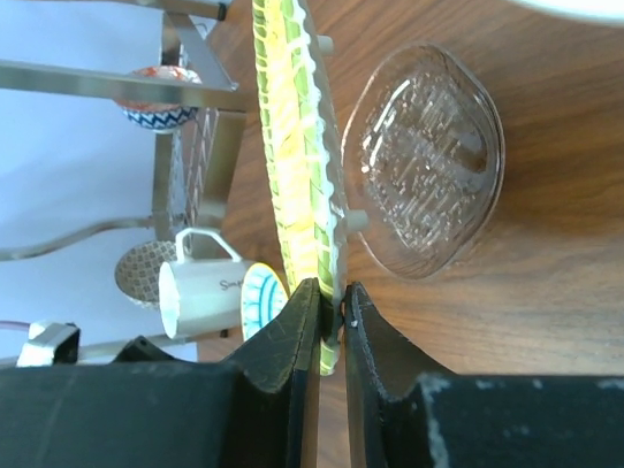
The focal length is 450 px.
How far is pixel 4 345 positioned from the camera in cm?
73.9

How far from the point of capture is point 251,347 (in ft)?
0.294

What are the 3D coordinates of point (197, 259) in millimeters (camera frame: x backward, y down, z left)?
(-536, 29, 133)

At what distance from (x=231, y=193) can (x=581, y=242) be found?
49.3 cm

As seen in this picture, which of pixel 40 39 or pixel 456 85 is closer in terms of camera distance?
pixel 456 85

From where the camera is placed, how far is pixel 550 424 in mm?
31

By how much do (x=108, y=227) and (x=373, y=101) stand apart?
0.607 meters

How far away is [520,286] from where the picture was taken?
0.809 feet

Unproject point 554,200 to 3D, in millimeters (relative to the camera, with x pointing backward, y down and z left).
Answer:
(-227, -17, -125)

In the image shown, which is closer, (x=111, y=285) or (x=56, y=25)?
(x=56, y=25)

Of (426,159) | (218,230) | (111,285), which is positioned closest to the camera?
(426,159)

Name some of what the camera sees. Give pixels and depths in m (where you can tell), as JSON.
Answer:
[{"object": "plate", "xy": [295, 123]}, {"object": "white mug", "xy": [196, 284], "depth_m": 0.480}]

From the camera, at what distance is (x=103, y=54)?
0.725 meters

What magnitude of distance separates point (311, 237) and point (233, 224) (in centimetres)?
48.0

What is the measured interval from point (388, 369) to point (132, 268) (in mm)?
622

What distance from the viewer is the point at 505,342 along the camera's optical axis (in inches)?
10.13

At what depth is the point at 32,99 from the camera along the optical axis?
69.9 centimetres

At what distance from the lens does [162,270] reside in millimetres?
520
